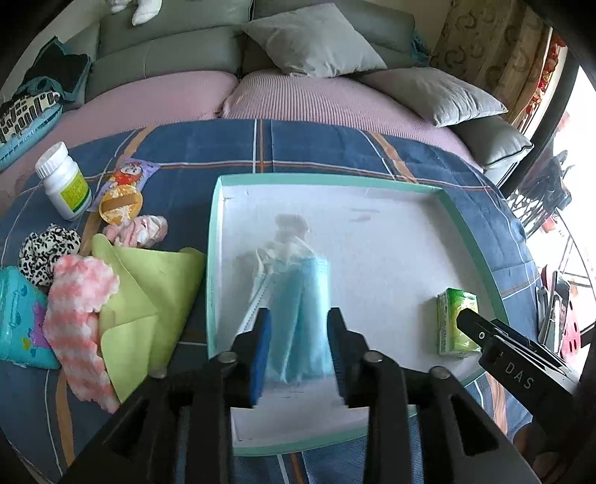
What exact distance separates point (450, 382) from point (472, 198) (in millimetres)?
389

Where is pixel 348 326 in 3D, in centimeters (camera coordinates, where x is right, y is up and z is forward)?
(4.2, -5.7, 17.6)

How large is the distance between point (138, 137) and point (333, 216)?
14.02 inches

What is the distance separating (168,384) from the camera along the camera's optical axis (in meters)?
0.062

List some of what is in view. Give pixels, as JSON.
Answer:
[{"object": "pink fuzzy cloth", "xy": [80, 316]}]

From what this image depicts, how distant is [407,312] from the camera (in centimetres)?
18.9

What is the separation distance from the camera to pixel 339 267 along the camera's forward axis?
20.5 cm

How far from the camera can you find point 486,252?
245 millimetres

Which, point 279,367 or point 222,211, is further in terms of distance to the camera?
point 222,211

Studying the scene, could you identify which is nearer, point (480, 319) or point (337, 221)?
point (480, 319)

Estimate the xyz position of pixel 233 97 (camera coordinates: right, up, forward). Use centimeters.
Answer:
(-16.1, 40.5, 46.6)

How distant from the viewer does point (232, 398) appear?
0.209ft

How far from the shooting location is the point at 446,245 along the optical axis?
0.796 ft

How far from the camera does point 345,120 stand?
1.351 ft

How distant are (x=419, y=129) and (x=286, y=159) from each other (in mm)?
439

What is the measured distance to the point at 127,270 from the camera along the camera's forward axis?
0.450 ft

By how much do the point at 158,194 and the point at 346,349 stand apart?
0.820 feet

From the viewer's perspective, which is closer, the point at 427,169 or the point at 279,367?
the point at 279,367
